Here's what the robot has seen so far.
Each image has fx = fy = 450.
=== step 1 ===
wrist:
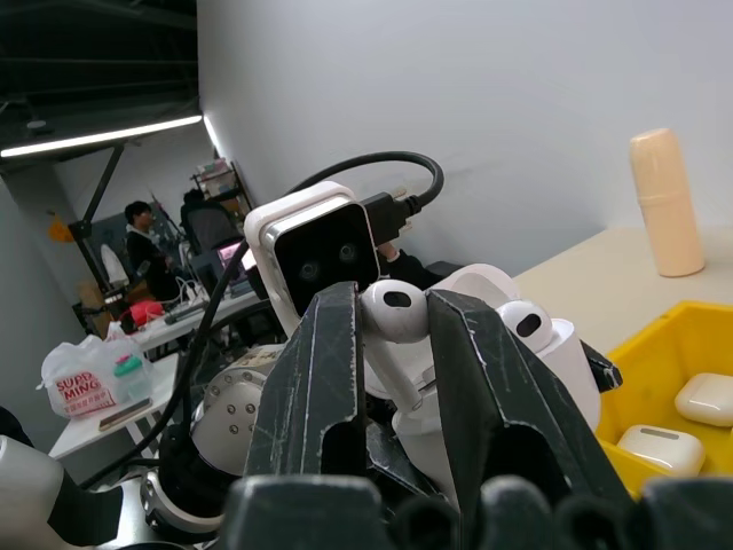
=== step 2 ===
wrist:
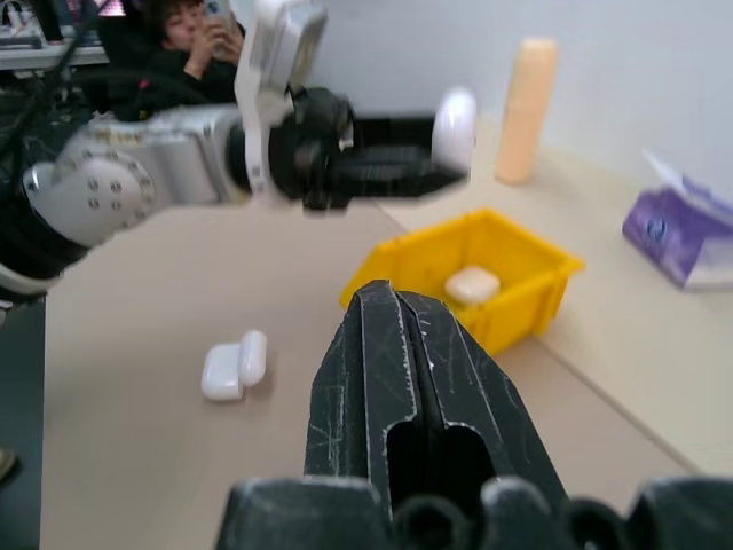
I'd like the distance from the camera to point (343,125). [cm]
approximately 26.7 centimetres
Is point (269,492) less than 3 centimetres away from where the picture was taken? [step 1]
nope
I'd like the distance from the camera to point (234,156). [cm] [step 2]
approximately 26.8 centimetres
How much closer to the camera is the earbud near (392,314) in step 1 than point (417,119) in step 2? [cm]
16.5 centimetres
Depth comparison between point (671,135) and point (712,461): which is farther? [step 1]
point (671,135)
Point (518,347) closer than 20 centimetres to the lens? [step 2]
nope
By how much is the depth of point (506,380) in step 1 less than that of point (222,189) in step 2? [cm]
21.5 centimetres
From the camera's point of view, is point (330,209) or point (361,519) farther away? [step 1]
point (330,209)
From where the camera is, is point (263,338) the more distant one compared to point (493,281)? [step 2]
nope
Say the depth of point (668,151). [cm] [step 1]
approximately 54.8 centimetres
